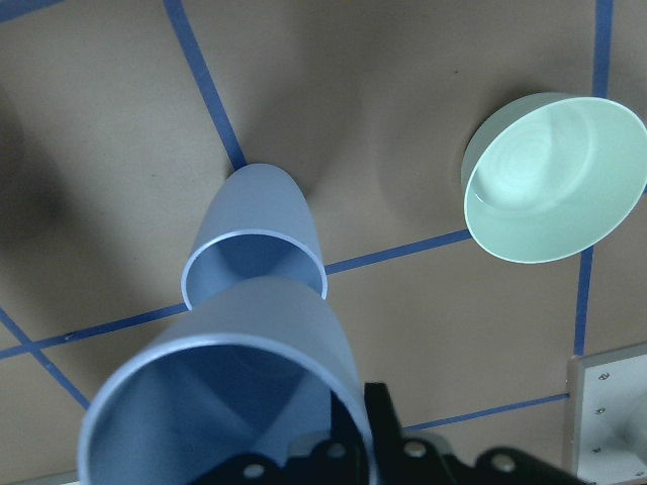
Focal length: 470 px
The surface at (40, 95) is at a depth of 11.3 inches.
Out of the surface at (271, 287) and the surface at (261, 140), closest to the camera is the surface at (271, 287).
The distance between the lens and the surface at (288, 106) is 11.9 inches.
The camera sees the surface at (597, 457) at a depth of 21.3 inches.
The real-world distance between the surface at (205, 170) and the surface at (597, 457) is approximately 21.4 inches.
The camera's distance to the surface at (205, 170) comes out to 12.7 inches.
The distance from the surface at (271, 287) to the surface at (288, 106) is 6.6 inches.
